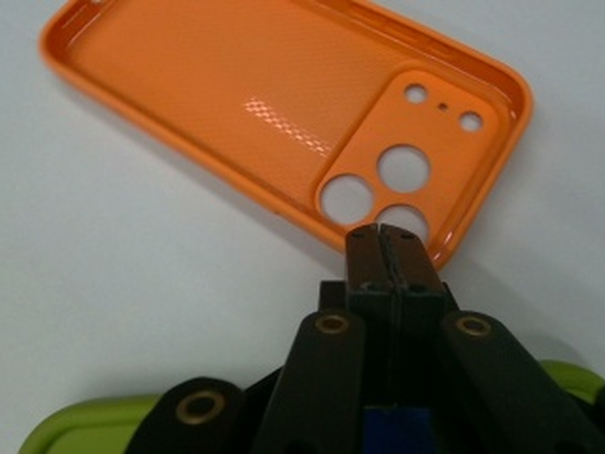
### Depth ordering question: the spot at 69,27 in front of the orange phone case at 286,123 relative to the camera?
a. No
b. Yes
a. No

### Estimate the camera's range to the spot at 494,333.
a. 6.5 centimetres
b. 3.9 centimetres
a. 6.5 centimetres

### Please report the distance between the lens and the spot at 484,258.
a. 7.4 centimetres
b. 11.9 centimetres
b. 11.9 centimetres

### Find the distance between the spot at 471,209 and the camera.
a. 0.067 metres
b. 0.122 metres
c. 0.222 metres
b. 0.122 metres

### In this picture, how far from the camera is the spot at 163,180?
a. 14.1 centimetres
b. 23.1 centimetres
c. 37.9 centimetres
a. 14.1 centimetres

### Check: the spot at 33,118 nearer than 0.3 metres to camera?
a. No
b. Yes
b. Yes

